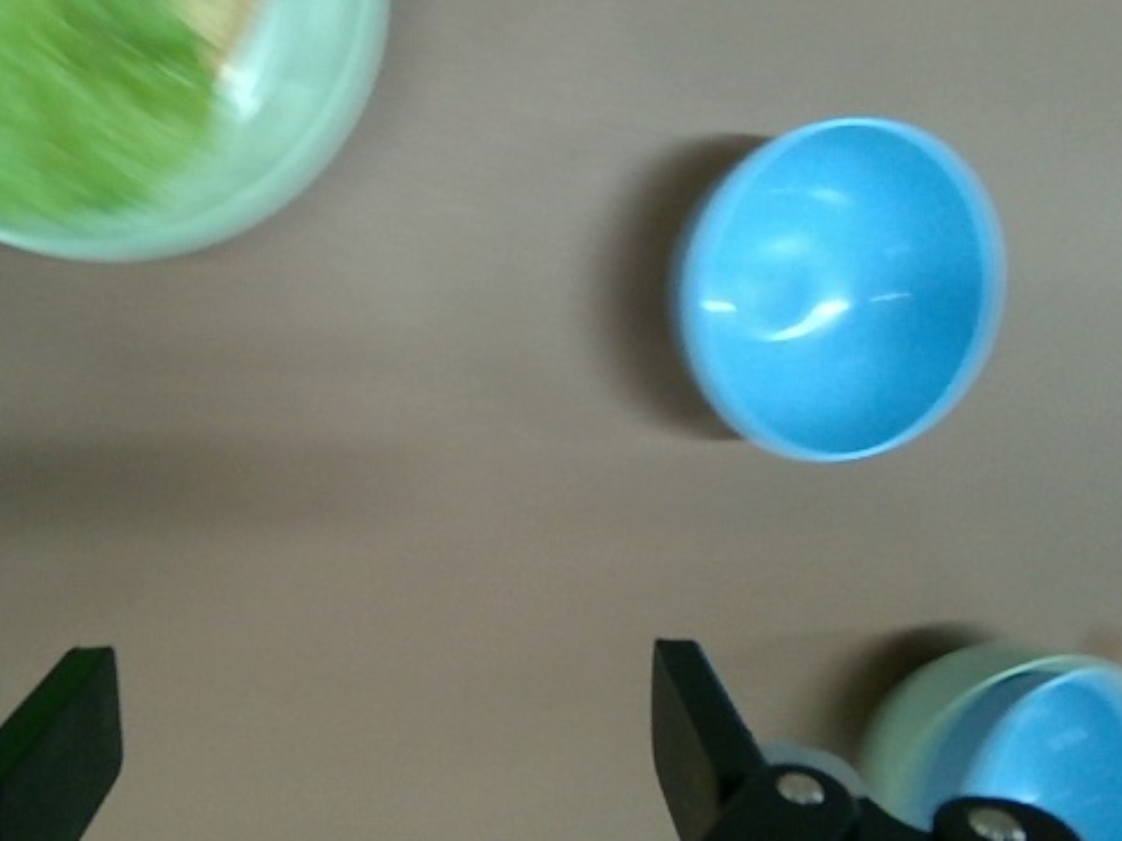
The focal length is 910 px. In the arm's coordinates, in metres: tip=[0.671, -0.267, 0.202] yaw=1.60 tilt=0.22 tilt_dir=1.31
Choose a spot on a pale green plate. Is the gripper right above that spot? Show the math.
Pale green plate: pixel (336, 57)
Where the gripper would land: (315, 397)
Gap right in the image ≈ 0.012 m
Gap up in the image ≈ 0.135 m
Image right, in the arm's axes = (cos(yaw), sin(yaw)) = (cos(1.60), sin(1.60)) = (-0.029, 1.000)
Image up, in the arm's axes = (-sin(yaw), cos(yaw)) = (-1.000, -0.029)
Move = gap right · image right + gap up · image up = 0.012 · (-0.029, 1.000) + 0.135 · (-1.000, -0.029) = (-0.135, 0.008) m
New position = tip + move = (0.671, -0.267) + (-0.135, 0.008) = (0.536, -0.259) m
Distance to move = √((-0.135)² + 0.008²) = 0.135 m
Lined up (within 0.02 m)? 0.135 ≥ 0.02, so no
